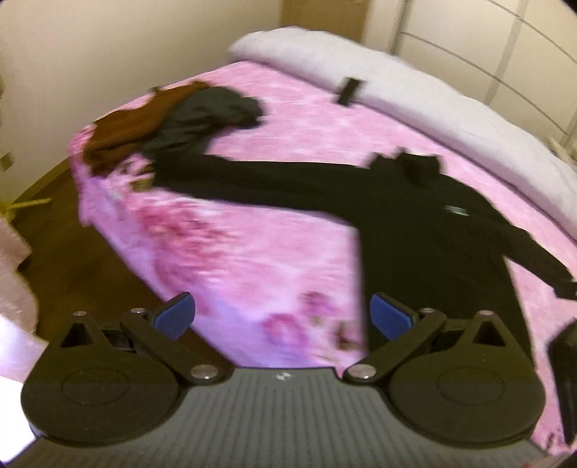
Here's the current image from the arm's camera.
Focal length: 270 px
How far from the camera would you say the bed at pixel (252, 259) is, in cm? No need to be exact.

51 cm or so.

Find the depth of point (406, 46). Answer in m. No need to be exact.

Looks like 1.73 m.

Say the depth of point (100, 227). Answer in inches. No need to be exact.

I'd estimate 29 in.

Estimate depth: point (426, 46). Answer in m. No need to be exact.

Estimated at 1.62 m.

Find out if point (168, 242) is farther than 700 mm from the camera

No

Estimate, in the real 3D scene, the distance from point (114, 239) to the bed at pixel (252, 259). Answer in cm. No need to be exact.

That's roughly 52 cm.

